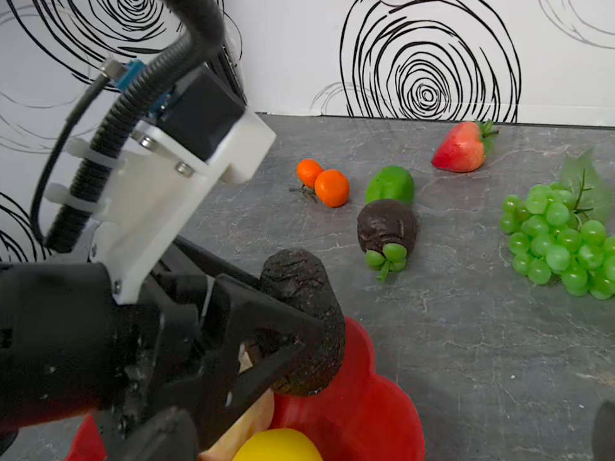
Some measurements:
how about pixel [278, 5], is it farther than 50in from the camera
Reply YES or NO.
NO
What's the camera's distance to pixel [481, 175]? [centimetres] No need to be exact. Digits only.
48
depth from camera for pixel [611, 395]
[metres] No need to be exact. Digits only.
0.26
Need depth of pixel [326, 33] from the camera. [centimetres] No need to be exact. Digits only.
71
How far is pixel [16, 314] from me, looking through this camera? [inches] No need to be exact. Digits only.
7
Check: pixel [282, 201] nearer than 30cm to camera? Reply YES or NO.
NO
